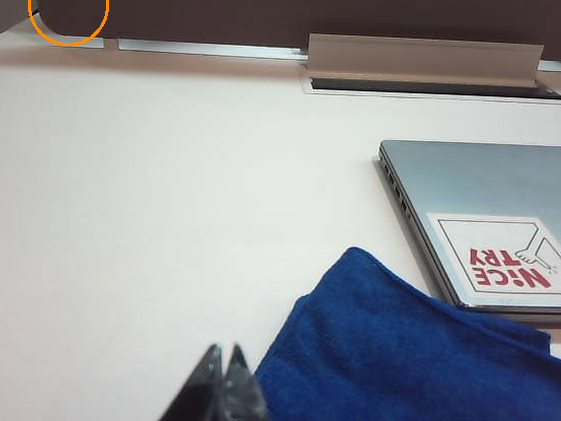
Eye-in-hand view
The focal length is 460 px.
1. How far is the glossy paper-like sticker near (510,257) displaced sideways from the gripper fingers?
Right by 177 millimeters.
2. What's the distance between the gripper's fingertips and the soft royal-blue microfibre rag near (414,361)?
190 millimeters.
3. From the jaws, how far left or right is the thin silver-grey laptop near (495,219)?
Right by 184 millimeters.
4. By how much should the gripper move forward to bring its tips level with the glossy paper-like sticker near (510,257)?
196 millimeters.
